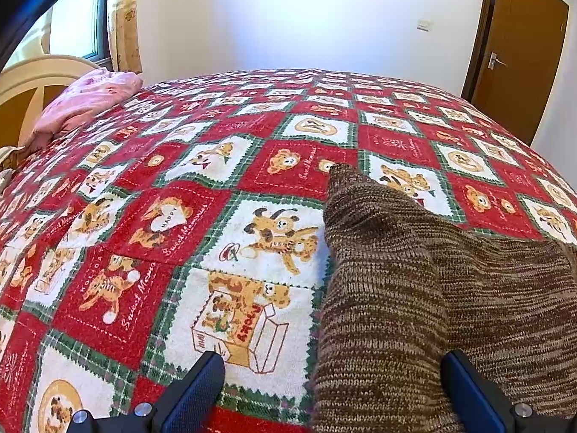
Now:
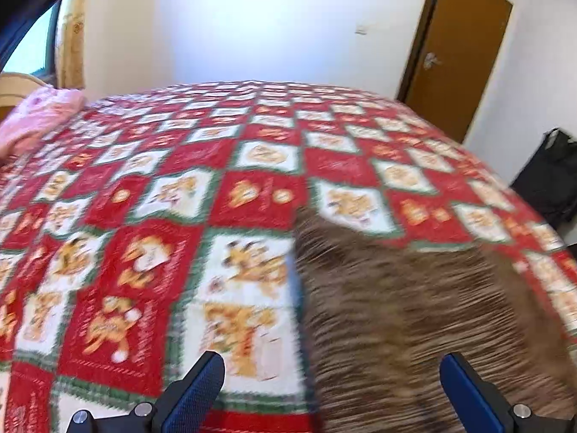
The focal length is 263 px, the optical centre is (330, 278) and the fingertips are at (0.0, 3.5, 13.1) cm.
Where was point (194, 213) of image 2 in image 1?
[225, 177]
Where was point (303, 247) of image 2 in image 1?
[339, 212]
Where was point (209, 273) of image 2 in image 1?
[225, 239]
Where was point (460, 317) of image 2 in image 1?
[525, 327]
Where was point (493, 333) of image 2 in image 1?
[563, 354]
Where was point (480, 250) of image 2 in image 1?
[555, 246]
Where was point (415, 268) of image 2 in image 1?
[477, 256]
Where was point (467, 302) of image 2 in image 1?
[536, 309]
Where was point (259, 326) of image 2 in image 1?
[267, 305]
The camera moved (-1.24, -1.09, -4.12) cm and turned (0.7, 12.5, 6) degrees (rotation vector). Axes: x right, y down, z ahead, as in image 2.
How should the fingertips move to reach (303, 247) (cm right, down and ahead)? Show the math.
Same point in image 1: (339, 212)
Lens distortion: small
Corrected for the turn = (339, 212) rotated by (-0.7, -12.5, -6) degrees = (274, 217)
Disparity in y = 217 - 247 = -30 px
Pixels from centre = 217 - 278 = -61 px
Depth = (focal length * move down - pixels from centre * move ahead) / disparity = (263 * (-1.09) - (-61) * (-4.12)) / (-30) = (-286.67 - 251.32) / (-30) = -537.99 / (-30) = 17.9 cm
Right of the camera = (x - centre x) * depth / focal length = (303 - 330) * 17.9 / 263 = -1.8 cm
Down from the camera = (y - centre y) * depth / focal length = (247 - 278) * 17.9 / 263 = -2.1 cm
Offset = (right, down, depth) - fingertips = (-1.8, -2.1, 17.9) - (0.0, 3.5, 13.1) = (-1.8, -5.6, 4.8) cm
If I closed now, would that point be between the fingertips? no
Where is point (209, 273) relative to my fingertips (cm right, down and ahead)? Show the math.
Same point in image 1: (225, 239)
Lens distortion: small
Corrected for the turn = (225, 239) rotated by (-0.7, -12.5, -6) degrees = (147, 253)
Disparity in x = 147 - 209 = -62 px
Pixels from centre = 147 - 330 = -183 px
Depth = (focal length * move right - pixels from centre * move ahead) / disparity = (263 * (-1.24) - (-183) * (-4.12)) / (-62) = (-326.12 - 753.96) / (-62) = -1080.08 / (-62) = 17.4 cm
Right of the camera ~ -8.7 cm
Down from the camera ~ -0.3 cm
Offset = (right, down, depth) - fingertips = (-8.7, -0.3, 17.4) - (0.0, 3.5, 13.1) = (-8.7, -3.8, 4.3) cm
If I closed now, would that point be between the fingertips? no
